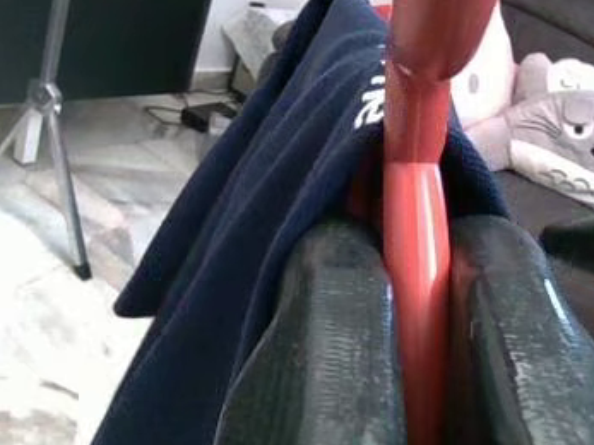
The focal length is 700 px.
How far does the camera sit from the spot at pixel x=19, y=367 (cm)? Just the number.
110.3
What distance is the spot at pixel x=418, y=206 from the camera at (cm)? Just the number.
8.0
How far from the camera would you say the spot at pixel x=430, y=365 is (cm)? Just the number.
7.3
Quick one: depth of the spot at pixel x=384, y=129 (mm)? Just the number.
86
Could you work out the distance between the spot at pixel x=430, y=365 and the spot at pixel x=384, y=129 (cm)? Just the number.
3.0
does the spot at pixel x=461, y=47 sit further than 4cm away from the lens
yes
